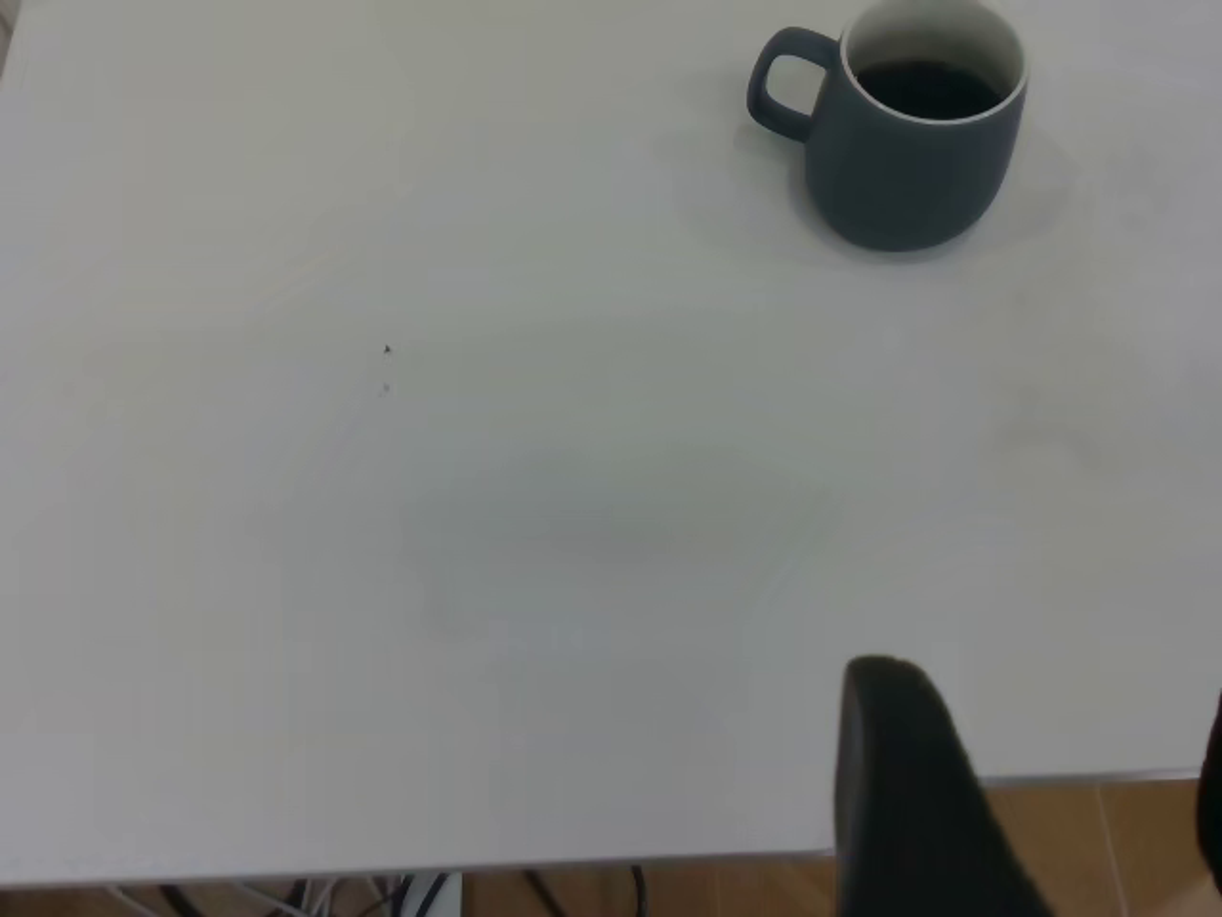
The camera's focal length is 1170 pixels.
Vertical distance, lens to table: 473mm
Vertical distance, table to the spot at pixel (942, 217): 26mm
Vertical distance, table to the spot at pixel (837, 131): 57mm
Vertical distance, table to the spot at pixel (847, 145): 55mm
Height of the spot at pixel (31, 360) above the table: 0mm
